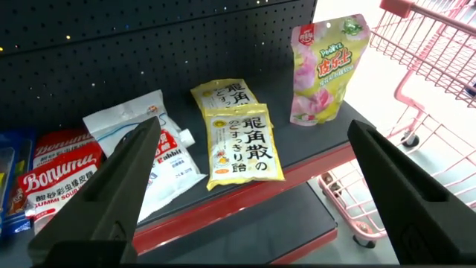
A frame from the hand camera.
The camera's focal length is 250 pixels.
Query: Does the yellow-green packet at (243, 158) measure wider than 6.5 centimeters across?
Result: yes
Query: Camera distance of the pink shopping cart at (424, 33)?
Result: 46.7 centimeters
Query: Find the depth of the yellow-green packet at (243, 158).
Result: 43.1 centimeters
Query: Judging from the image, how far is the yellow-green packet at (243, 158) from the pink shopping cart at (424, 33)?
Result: 42.3 centimeters
